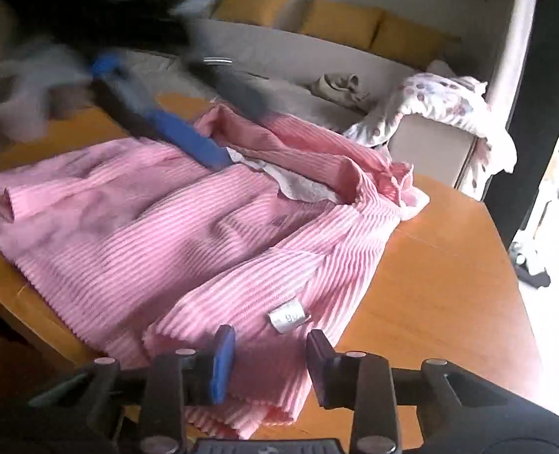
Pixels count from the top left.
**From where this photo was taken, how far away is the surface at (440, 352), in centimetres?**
Around 19.3 cm.

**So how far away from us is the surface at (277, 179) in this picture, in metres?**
Its depth is about 0.305 m.

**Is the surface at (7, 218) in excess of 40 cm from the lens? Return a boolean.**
false

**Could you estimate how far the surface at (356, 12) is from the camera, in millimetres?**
Roughly 1593 mm.

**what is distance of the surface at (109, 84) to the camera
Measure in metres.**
About 0.164 m.

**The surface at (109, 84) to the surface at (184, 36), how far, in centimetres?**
Straight line: 6.8 cm.

